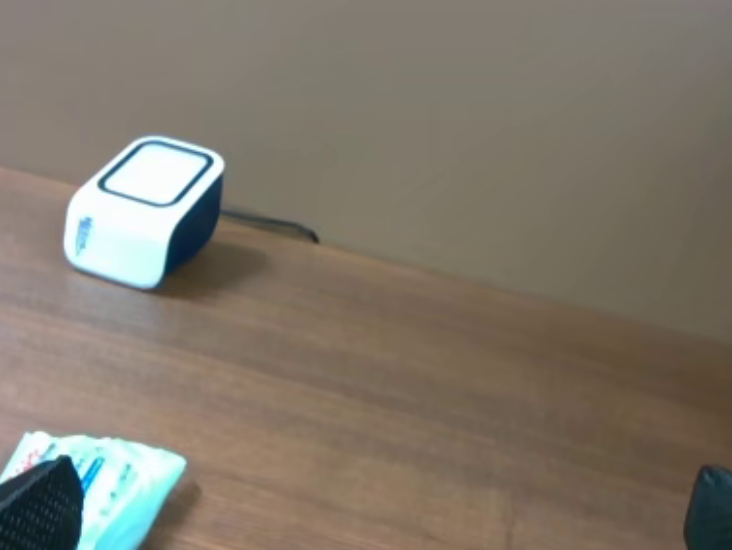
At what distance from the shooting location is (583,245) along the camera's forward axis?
23.97 inches

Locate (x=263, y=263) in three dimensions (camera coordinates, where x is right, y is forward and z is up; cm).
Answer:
(-9.5, 59.1, 1.1)

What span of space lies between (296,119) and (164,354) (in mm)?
273

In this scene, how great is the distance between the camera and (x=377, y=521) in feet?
1.120

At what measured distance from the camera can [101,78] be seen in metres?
0.621

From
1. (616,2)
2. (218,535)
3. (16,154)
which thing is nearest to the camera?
(218,535)

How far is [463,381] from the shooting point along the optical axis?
47.7cm

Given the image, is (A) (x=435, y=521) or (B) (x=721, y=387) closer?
(A) (x=435, y=521)

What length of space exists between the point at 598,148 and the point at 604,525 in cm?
33.7

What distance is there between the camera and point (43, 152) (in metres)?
0.667

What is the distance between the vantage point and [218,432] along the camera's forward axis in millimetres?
381

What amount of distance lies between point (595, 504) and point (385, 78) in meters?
0.392

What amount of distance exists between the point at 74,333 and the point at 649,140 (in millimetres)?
498

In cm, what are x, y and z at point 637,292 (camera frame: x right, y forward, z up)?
(27.2, 62.0, -1.7)

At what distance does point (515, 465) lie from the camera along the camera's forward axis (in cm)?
40.3

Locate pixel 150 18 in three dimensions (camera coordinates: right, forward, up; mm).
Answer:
(-201, 587, 240)

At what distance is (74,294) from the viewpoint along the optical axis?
0.485 m

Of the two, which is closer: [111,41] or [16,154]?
[111,41]

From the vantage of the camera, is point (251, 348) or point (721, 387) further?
point (721, 387)

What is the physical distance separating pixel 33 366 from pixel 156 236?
5.21 inches

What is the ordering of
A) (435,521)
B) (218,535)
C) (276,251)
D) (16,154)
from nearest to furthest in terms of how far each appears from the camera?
(218,535), (435,521), (276,251), (16,154)

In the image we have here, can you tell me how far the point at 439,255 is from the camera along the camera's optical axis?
0.640m

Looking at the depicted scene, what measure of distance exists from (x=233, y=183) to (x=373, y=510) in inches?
15.61
